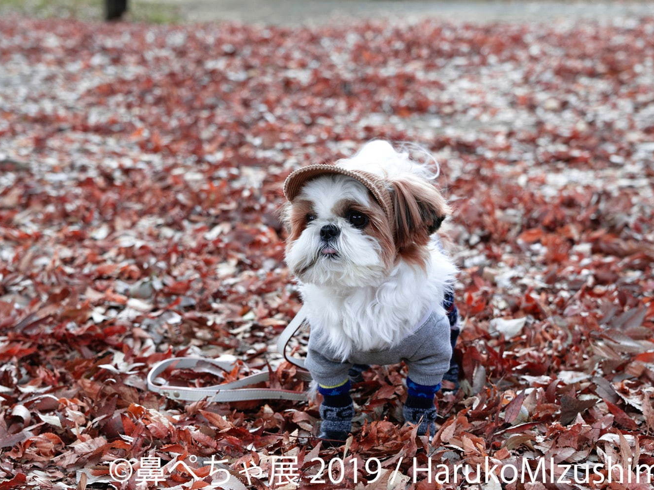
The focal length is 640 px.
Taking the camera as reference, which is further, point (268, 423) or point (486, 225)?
point (486, 225)

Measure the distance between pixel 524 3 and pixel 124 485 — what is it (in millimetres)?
18915

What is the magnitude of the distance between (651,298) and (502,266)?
42.3 inches

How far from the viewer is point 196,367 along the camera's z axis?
3.75 meters

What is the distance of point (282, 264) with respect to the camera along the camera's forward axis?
16.5 ft

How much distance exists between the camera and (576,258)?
16.3 ft

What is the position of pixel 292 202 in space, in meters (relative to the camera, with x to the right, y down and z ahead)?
(-0.15, -0.19, 2.81)

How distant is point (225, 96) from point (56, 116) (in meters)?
2.41

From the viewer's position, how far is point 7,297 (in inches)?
178

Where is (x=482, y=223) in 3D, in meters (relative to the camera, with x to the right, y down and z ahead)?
(1.35, -0.18, 5.55)

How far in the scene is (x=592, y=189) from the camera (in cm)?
624

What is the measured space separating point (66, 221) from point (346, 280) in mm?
4026

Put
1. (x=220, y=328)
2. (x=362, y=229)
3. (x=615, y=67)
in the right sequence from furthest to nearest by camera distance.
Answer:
1. (x=615, y=67)
2. (x=220, y=328)
3. (x=362, y=229)

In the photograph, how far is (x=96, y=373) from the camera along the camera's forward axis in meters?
3.65

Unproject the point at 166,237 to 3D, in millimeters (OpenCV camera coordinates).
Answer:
(-1390, -68, 5512)

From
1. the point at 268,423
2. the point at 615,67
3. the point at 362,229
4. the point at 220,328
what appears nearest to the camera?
the point at 362,229

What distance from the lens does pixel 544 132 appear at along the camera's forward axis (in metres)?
8.03

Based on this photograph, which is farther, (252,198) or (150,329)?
(252,198)

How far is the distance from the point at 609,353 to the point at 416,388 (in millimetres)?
1359

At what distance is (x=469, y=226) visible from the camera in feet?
18.1

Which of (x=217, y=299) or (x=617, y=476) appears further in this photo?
(x=217, y=299)

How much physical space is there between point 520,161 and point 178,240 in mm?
4053

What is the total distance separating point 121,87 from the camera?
33.3 ft
